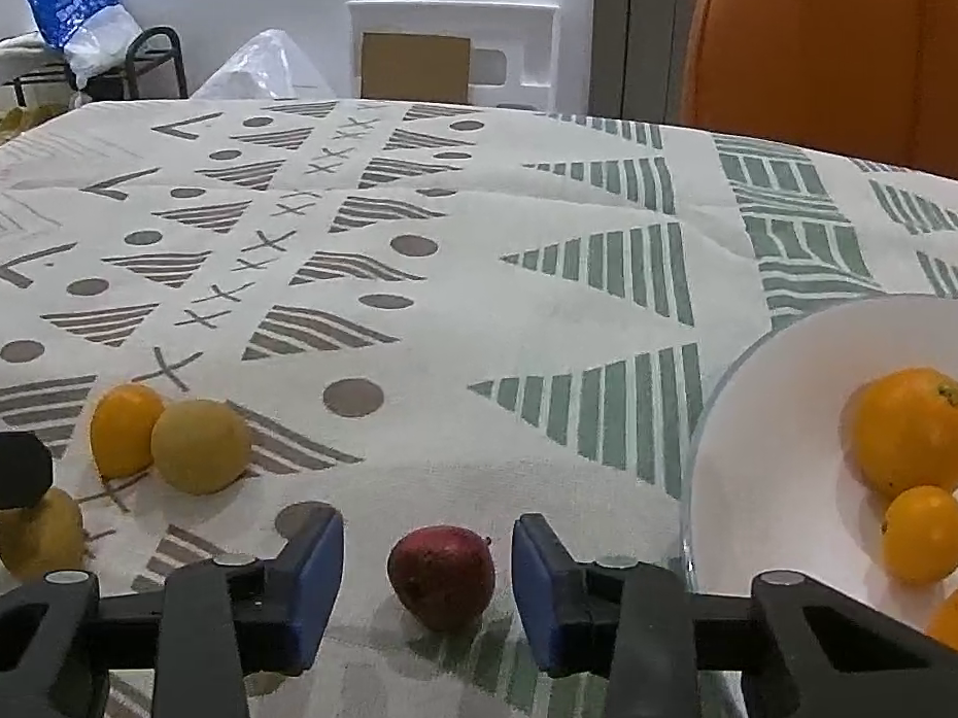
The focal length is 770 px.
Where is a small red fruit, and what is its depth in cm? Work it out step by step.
Location: (442, 576)
Edge pixels: (389, 581), (495, 581)
Apparent size = 495 - 389 = 106 px
Real size ≈ 2.4 cm
Distance from the camera = focal length * real size / apparent size = 770 * 2.4 / 106 = 17.4 cm
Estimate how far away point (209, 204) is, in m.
0.36
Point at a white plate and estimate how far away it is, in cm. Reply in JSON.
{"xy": [766, 385], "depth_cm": 18.8}
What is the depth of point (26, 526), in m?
0.17
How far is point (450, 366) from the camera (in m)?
0.24
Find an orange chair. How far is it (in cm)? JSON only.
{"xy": [911, 45], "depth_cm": 55.6}
